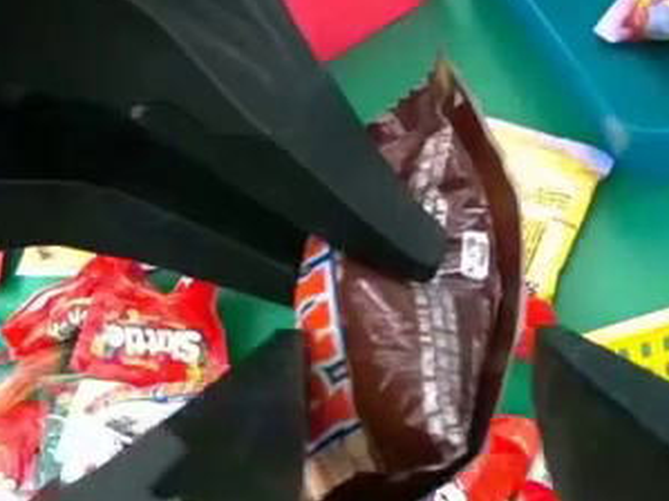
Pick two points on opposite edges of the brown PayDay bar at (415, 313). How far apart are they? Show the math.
Real size ≈ 3.3 cm
Endpoints: (296, 312), (517, 314)
Size in pixels = √((517 − 296)² + (314 − 312)²) = 221 px
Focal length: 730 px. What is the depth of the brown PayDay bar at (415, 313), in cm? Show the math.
Distance from the camera = focal length × real size ÷ size in pixels = 730 × 3.3 ÷ 221 = 10.9 cm
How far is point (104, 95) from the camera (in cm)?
10.1
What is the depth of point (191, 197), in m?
0.123
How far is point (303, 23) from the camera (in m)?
0.338
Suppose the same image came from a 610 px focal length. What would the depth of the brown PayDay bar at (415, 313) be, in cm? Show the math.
Distance from the camera = focal length × real size ÷ size in pixels = 610 × 3.3 ÷ 221 = 9.1 cm
